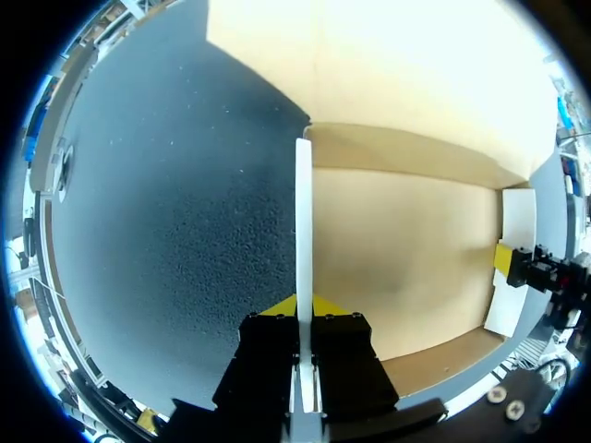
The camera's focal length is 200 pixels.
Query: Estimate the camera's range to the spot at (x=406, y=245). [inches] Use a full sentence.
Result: Seen from the camera, the spot at (x=406, y=245) lies at a depth of 4.3 inches.
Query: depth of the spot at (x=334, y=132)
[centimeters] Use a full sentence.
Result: The z-distance from the camera to the spot at (x=334, y=132) is 10.4 centimeters.
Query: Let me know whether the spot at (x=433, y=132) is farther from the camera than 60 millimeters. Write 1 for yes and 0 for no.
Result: 1
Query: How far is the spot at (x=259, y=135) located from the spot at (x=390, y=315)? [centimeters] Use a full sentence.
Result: Going straight from the spot at (x=259, y=135) to the spot at (x=390, y=315) covers 14.2 centimeters.
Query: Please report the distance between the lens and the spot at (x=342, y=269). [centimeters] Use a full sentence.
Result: The spot at (x=342, y=269) appears at a camera distance of 11.0 centimeters.
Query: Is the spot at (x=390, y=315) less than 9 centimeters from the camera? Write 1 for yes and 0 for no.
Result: 0
